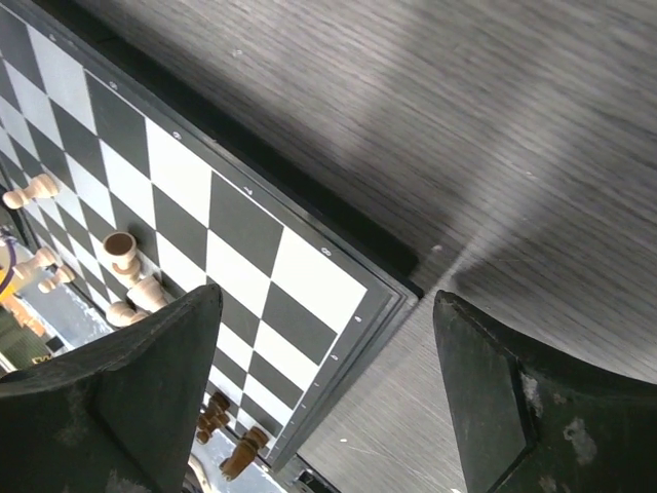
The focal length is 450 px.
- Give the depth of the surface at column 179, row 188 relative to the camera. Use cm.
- ~18.5 cm
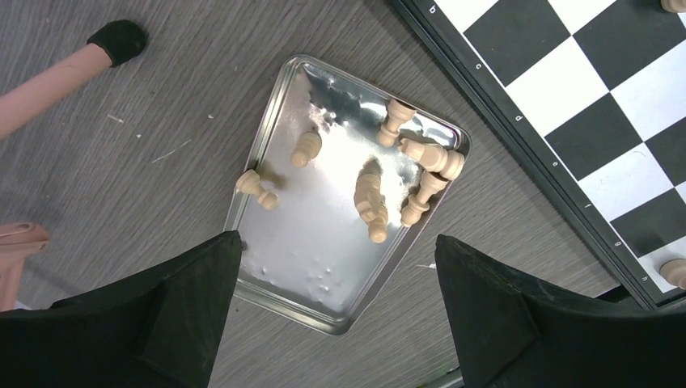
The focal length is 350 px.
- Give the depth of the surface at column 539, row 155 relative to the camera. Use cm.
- ~19.1 cm
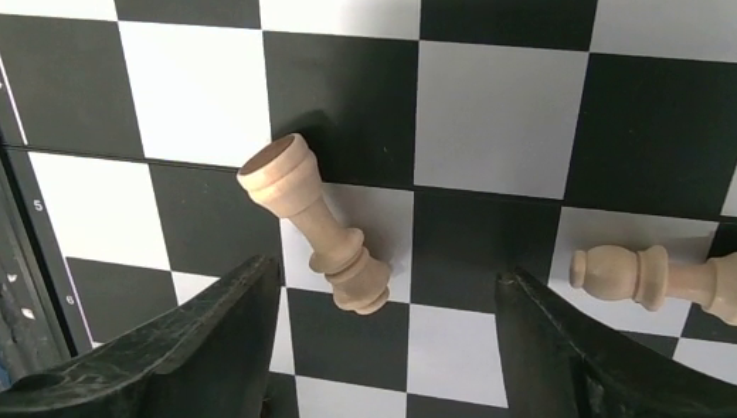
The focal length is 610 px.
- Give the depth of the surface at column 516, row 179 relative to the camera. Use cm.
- ~14.3 cm
